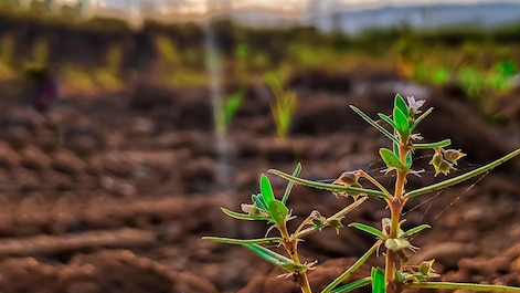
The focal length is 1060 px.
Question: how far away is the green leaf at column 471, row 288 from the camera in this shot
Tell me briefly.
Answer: Estimated at 38.6 cm.

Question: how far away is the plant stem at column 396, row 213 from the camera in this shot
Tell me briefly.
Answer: Estimated at 39.0 cm.

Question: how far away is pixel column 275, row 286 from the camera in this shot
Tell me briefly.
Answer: Estimated at 51.4 cm.

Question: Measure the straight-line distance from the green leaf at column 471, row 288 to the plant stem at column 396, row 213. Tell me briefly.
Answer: That's roughly 3.9 cm.

